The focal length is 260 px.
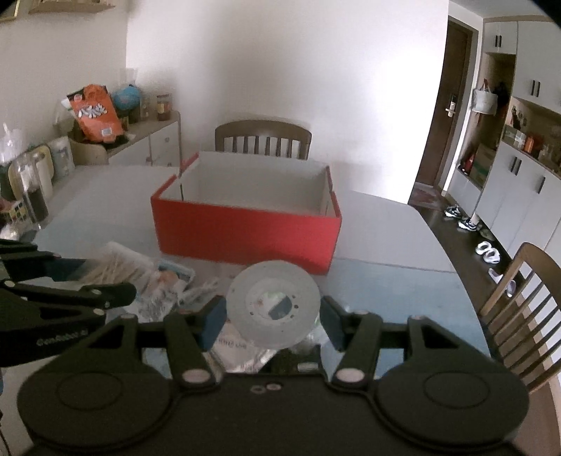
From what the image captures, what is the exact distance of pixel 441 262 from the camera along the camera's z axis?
45.6 cm

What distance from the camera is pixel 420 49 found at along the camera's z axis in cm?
83.0

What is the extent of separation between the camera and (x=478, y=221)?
6.579 ft

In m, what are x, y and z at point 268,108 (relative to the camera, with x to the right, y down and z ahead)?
(-0.028, -0.625, 1.144)

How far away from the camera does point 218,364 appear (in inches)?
9.58

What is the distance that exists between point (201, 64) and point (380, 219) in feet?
3.62

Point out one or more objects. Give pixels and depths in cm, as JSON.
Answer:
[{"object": "printed sachet", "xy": [168, 284], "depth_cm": 34.6}, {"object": "orange snack bag", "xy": [96, 114], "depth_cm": 65.4}, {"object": "swab pack", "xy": [119, 267], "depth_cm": 18.0}, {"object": "red box", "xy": [245, 228], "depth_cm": 36.4}, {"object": "silvery bag", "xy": [242, 351], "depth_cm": 25.3}]

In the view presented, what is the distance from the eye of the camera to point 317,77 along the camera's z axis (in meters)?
1.02

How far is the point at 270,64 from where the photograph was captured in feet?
3.31

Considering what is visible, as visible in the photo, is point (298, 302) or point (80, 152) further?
point (80, 152)

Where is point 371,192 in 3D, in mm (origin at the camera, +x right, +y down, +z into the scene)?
(525, -256, 1330)

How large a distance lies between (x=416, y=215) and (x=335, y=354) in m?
0.47

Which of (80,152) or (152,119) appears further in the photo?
(152,119)

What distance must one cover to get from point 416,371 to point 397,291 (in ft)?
1.24

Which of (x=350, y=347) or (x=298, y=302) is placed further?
(x=298, y=302)

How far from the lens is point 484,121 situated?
1861 millimetres

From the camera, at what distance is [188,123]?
1.22 metres

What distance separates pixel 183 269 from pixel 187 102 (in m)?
1.13
